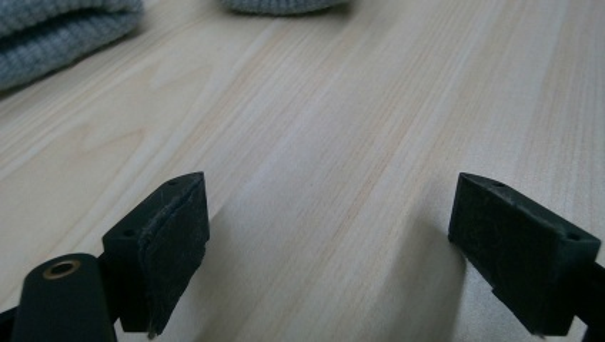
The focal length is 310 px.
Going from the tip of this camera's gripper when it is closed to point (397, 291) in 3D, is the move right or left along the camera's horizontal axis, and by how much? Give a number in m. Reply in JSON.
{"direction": "right", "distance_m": 0.020}

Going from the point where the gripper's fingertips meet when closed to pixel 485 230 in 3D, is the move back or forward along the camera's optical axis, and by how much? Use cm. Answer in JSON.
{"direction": "back", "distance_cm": 3.5}

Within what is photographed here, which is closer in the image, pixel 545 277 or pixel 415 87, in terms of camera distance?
pixel 545 277

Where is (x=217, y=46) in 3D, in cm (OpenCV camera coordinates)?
(-4.1, -6.0, 14.7)

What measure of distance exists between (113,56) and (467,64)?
6.49 inches

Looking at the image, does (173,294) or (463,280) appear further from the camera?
(463,280)

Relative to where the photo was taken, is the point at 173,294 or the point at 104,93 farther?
the point at 104,93

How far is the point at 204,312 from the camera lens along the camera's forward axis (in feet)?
0.31

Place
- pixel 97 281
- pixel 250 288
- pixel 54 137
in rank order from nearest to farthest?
pixel 97 281, pixel 250 288, pixel 54 137

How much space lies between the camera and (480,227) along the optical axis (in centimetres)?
8.0

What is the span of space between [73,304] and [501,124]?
148 mm

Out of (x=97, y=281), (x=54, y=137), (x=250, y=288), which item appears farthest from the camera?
(x=54, y=137)

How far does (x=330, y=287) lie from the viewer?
98 mm

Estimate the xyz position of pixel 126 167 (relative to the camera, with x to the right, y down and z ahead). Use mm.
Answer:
(-67, -1, 117)

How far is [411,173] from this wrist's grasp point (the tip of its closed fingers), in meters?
0.03

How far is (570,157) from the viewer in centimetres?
11.9

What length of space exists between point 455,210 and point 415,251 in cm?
2.2

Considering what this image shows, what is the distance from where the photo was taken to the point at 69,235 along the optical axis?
4.12 inches

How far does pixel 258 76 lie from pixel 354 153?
0.06 metres

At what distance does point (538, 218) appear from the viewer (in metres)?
0.07

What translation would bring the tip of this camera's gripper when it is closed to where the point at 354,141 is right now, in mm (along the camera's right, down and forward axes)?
(11, -19, 9)

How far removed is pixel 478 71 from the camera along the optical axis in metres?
0.14

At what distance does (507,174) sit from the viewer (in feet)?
0.38

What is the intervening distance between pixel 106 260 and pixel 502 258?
0.289 feet

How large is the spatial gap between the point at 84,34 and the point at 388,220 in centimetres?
14.8

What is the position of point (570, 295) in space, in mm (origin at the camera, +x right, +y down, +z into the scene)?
(54, 25, 63)

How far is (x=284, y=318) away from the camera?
94 millimetres
